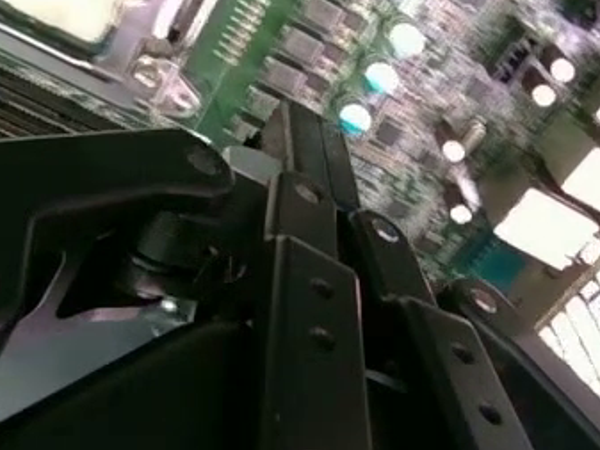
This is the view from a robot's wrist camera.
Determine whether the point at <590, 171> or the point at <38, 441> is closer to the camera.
The point at <38, 441>
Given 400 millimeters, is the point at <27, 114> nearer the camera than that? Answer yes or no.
Yes
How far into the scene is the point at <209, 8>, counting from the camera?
189 millimeters
